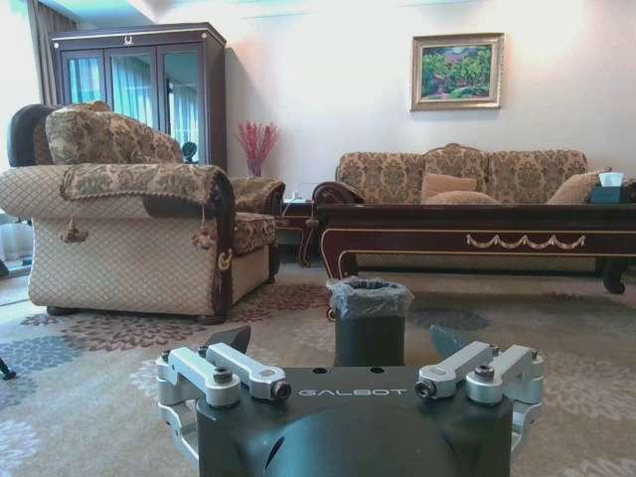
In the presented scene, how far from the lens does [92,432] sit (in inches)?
34.54

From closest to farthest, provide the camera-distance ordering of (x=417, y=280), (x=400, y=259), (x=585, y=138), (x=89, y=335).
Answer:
(x=89, y=335), (x=417, y=280), (x=400, y=259), (x=585, y=138)

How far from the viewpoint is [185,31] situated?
3322 mm

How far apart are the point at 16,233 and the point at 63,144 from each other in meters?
2.150

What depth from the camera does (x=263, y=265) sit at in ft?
7.387

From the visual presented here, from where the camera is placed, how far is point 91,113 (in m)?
1.746

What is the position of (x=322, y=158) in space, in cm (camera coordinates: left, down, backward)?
(-2.6, -80.9, -371.0)

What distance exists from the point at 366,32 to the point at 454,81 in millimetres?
921

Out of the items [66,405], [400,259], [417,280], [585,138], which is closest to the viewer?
[66,405]

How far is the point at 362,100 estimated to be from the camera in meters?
3.616

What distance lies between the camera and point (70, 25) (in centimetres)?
380.1

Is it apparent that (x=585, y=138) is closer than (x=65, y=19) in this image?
Yes

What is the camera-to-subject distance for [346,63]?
3601 millimetres

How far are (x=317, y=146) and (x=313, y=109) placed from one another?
0.345 meters

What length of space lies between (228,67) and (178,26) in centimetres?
56.4

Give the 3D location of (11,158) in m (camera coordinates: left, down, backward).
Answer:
(1.208, -0.336, -1.522)

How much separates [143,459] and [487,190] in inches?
123.85

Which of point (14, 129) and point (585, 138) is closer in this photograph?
point (14, 129)

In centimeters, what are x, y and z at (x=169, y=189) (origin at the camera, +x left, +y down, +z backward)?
(54.8, -19.9, -142.4)

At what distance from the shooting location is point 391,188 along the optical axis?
131.40 inches

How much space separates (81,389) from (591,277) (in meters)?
2.944

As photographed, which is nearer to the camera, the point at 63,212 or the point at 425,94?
the point at 63,212

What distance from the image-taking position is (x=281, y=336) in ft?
4.951
